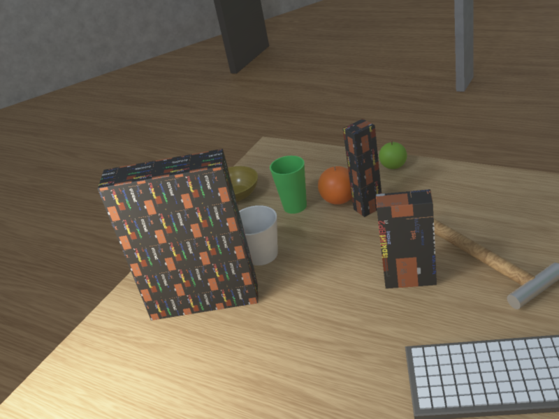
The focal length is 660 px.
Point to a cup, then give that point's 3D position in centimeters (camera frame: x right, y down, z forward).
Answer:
(262, 240), at (-3.2, 5.8, 122.5)

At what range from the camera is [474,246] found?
117.1 centimetres

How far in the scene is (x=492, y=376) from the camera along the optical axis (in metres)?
0.95

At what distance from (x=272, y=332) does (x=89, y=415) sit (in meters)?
0.32

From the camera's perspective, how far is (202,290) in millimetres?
1161

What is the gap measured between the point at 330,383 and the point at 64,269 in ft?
6.61

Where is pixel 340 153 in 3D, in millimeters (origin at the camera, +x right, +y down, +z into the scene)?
(144, -131, 1549)

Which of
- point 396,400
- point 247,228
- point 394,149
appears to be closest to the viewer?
point 396,400

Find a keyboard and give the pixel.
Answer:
(484, 378)

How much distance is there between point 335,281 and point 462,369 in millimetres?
303

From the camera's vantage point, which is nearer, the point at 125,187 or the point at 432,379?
the point at 432,379

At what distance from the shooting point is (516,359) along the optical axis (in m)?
0.97

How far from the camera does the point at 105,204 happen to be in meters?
1.05

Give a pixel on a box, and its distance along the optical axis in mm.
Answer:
[181, 234], 1087 mm

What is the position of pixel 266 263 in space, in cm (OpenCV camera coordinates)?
(-2.5, 10.5, 127.0)

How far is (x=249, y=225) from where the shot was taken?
1296 millimetres

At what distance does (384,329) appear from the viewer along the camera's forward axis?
42.65 inches

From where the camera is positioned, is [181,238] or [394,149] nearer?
[181,238]

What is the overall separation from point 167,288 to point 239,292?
0.13m

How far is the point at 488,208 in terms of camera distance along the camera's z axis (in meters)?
1.29
